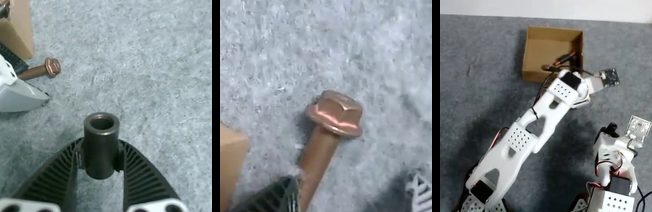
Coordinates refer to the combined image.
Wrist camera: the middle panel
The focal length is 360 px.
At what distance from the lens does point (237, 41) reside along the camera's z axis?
13.8 centimetres

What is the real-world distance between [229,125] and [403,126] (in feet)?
0.220

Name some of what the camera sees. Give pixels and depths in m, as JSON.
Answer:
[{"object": "loose bolt", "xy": [329, 131], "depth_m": 0.118}]

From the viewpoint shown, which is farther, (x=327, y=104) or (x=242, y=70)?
(x=242, y=70)

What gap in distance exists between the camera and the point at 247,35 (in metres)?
0.137

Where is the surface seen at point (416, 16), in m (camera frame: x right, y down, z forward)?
(0.029, -0.029, 0.120)

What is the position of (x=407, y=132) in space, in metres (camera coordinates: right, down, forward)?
(0.028, 0.009, 0.122)

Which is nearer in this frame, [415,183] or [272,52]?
[415,183]

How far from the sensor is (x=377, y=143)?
125 mm

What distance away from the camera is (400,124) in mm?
123

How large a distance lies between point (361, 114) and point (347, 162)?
20 mm

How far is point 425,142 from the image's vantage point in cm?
12.1

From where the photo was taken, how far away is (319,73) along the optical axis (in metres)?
0.130

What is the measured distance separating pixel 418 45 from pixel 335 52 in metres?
0.028

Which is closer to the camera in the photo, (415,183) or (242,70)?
(415,183)

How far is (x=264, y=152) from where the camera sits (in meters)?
0.137

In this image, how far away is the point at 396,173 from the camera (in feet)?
0.405

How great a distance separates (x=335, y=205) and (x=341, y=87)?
0.043 m
